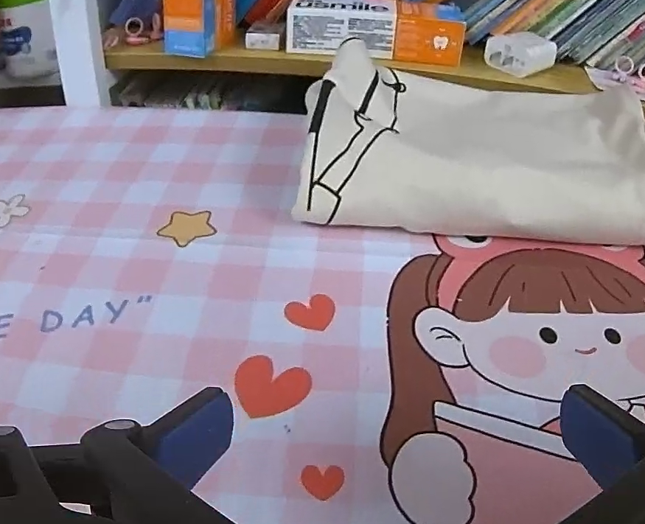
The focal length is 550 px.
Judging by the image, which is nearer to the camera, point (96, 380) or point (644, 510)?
point (644, 510)

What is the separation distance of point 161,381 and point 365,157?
0.521 feet

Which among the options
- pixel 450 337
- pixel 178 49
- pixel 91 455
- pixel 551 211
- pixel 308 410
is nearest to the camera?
pixel 91 455

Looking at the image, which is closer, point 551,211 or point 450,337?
point 450,337

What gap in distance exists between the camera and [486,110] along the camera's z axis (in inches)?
14.62

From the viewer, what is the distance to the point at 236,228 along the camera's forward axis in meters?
0.318

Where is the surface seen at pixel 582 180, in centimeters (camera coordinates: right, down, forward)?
(15.1, -4.8, 29.4)

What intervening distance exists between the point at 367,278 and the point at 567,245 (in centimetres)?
12.7

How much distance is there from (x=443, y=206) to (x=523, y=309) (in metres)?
0.072

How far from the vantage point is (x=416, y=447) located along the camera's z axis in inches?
8.28

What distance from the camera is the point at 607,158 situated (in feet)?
1.046

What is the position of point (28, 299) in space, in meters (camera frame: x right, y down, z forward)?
(-0.162, 0.020, 0.271)

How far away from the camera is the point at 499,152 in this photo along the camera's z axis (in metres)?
0.314

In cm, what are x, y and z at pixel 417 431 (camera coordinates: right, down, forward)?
(3.8, 7.0, 21.7)

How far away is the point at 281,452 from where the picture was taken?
0.209 metres

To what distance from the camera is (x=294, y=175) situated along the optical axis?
1.190ft

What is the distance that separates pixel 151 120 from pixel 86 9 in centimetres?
11.6

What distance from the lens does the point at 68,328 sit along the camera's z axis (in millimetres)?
257

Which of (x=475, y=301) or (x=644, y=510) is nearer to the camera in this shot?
(x=644, y=510)

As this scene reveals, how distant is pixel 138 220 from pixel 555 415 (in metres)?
0.254

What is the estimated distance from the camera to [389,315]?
266 mm

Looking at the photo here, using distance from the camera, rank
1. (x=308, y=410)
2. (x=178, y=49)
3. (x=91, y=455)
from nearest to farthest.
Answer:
(x=91, y=455), (x=308, y=410), (x=178, y=49)

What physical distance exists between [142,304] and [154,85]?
1.009 ft
